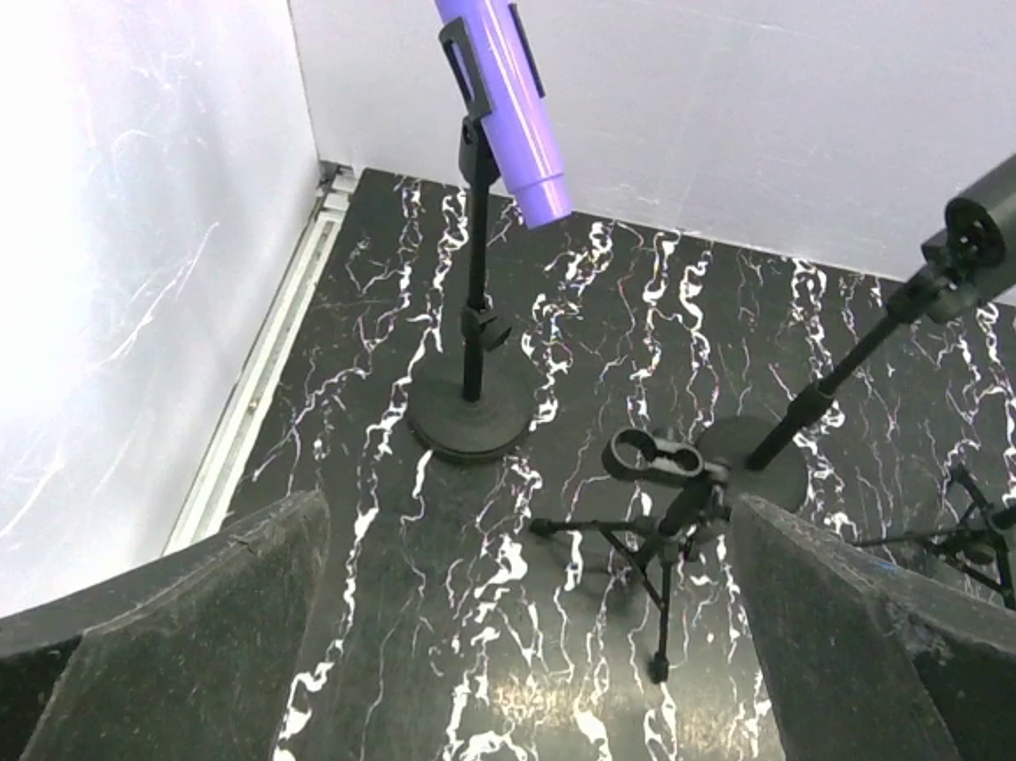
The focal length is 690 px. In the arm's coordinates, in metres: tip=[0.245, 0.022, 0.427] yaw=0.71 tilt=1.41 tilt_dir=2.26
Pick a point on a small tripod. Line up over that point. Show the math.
Small tripod: pixel (674, 464)
Going straight down, the gripper lands at: (453, 734)
Gap right in the image ≈ 0.112 m
Gap up in the image ≈ 0.124 m
Image right, in the arm's axes = (cos(yaw), sin(yaw)) = (cos(0.71), sin(0.71)) = (0.758, 0.652)
Image up, in the arm's axes = (-sin(yaw), cos(yaw)) = (-0.652, 0.758)
Move = gap right · image right + gap up · image up = 0.112 · (0.758, 0.652) + 0.124 · (-0.652, 0.758) = (0.004, 0.167) m
Target = tip + move = (0.245, 0.022) + (0.004, 0.167) = (0.249, 0.189) m
Distance to move = √(0.004² + 0.167²) = 0.167 m
Lined up already (within 0.02 m)? 0.167 ≥ 0.02, so no
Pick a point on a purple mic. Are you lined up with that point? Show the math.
Purple mic: pixel (486, 43)
Going straight down, the gripper lands at: (453, 734)
Gap right in the image ≈ -0.015 m, ignoring height (the point only appears right of the landing spot because of the viewpoint)
Gap up in the image ≈ 0.263 m
Image right, in the arm's axes = (cos(yaw), sin(yaw)) = (cos(0.71), sin(0.71)) = (0.758, 0.652)
Image up, in the arm's axes = (-sin(yaw), cos(yaw)) = (-0.652, 0.758)
Move = gap right · image right + gap up · image up = -0.015 · (0.758, 0.652) + 0.263 · (-0.652, 0.758) = (-0.183, 0.190) m
Target = tip + move = (0.245, 0.022) + (-0.183, 0.190) = (0.062, 0.212) m
Distance to move = √((-0.183)² + 0.190²) = 0.264 m
Lined up (within 0.02 m)? 0.264 ≥ 0.02, so no
